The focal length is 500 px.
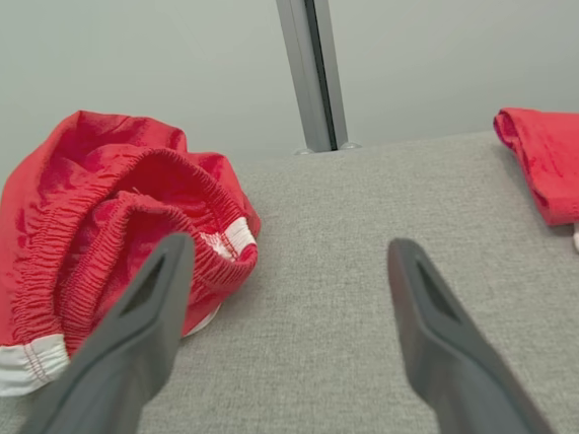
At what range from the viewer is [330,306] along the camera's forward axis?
25.5cm

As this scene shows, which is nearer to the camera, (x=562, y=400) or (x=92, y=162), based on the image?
(x=562, y=400)

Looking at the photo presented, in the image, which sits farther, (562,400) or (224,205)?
(224,205)

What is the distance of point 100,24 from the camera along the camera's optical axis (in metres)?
0.69

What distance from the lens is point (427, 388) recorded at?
0.269 ft

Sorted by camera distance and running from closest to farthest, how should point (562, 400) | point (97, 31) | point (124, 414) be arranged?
point (124, 414) → point (562, 400) → point (97, 31)

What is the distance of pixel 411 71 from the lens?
2.169 ft

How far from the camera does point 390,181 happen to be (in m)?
0.36

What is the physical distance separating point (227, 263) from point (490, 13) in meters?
0.54

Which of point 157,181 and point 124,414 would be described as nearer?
point 124,414

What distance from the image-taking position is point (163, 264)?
9.6 centimetres

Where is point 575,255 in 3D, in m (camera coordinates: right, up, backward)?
(0.149, -0.020, -0.254)

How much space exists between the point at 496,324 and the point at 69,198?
0.21 m

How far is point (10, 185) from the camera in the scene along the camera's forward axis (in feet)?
0.85

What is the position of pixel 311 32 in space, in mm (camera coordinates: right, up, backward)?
(30, 250, -670)

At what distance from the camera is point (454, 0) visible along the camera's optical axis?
1.988ft

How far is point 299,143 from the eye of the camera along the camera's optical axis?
2.434ft

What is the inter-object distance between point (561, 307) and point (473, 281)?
42 mm

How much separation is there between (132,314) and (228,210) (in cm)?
20.5

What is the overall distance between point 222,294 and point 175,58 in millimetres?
532

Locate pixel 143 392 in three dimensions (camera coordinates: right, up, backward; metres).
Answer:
(-0.024, -0.028, -0.079)

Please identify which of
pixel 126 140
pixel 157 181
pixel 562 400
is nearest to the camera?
pixel 562 400

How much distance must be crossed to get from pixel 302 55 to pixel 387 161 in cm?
33.1
